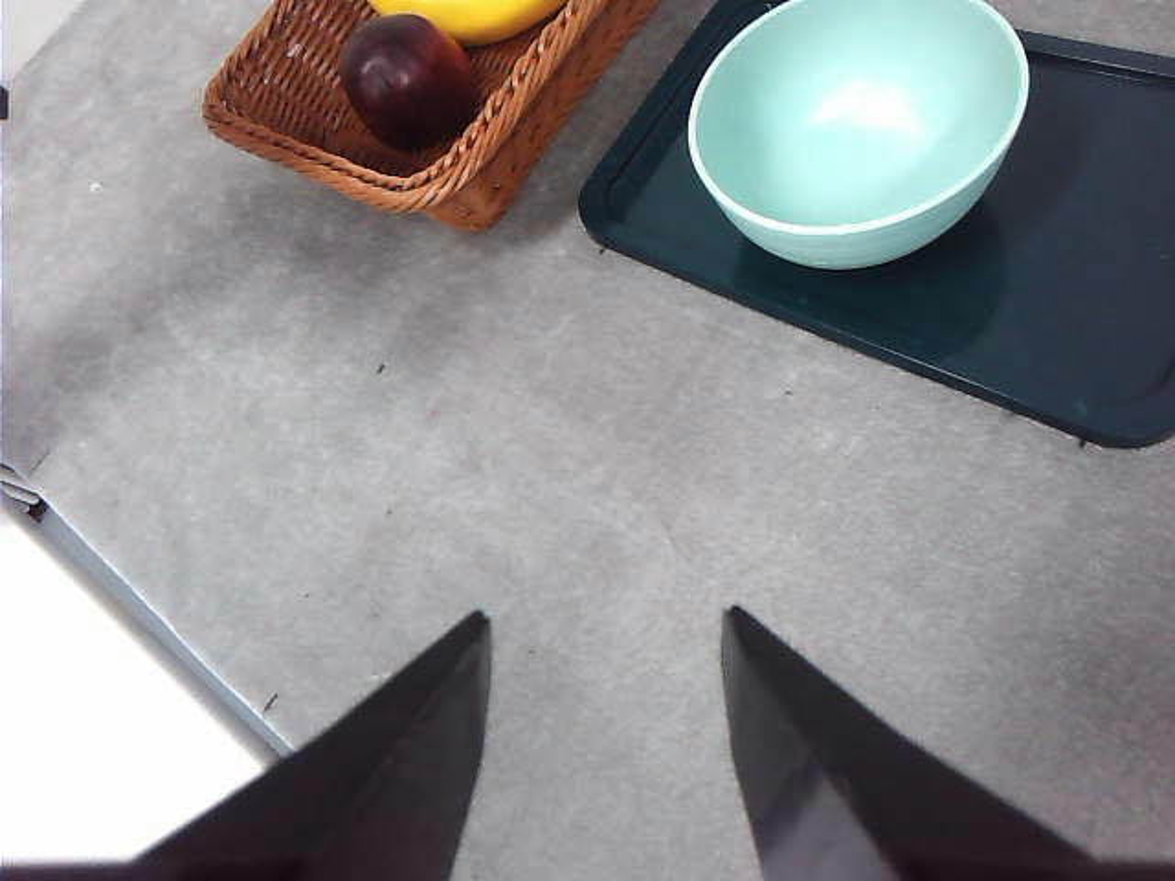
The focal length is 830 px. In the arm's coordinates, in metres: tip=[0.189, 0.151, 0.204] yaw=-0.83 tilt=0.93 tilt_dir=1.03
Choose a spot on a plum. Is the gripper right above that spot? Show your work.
Plum: at (408, 79)
Going straight down, the gripper lands at: (801, 781)
Error right in the picture ≈ -0.143 m
Error up in the picture ≈ 0.315 m
Picture right, in the arm's axes = (cos(yaw), sin(yaw)) = (cos(-0.83), sin(-0.83)) = (0.675, -0.738)
Picture up, in the arm's axes = (-sin(yaw), cos(yaw)) = (0.738, 0.675)
Move = error right * picture right + error up * picture up = -0.143 * (0.675, -0.738) + 0.315 * (0.738, 0.675) = (0.136, 0.318) m
New position = tip + move = (0.189, 0.151) + (0.136, 0.318) = (0.325, 0.469) m
Length of the move = sqrt(0.136^2 + 0.318^2) = 0.346 m
Lined up (within 0.02 m)? 0.346 >= 0.02, so no
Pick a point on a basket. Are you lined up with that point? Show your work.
Basket: at (311, 114)
Going straight down, the gripper lands at: (801, 781)
Error right in the picture ≈ -0.227 m
Error up in the picture ≈ 0.351 m
Picture right, in the arm's axes = (cos(yaw), sin(yaw)) = (cos(-0.83), sin(-0.83)) = (0.675, -0.738)
Picture up, in the arm's axes = (-sin(yaw), cos(yaw)) = (0.738, 0.675)
Move = error right * picture right + error up * picture up = -0.227 * (0.675, -0.738) + 0.351 * (0.738, 0.675) = (0.106, 0.404) m
New position = tip + move = (0.189, 0.151) + (0.106, 0.404) = (0.295, 0.555) m
Length of the move = sqrt(0.106^2 + 0.404^2) = 0.418 m
Lined up (within 0.02 m)? 0.418 >= 0.02, so no
